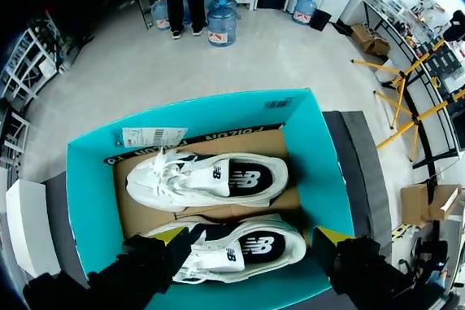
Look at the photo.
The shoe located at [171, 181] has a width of 7.1 centimeters.
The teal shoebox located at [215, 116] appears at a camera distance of 24.7 centimeters.
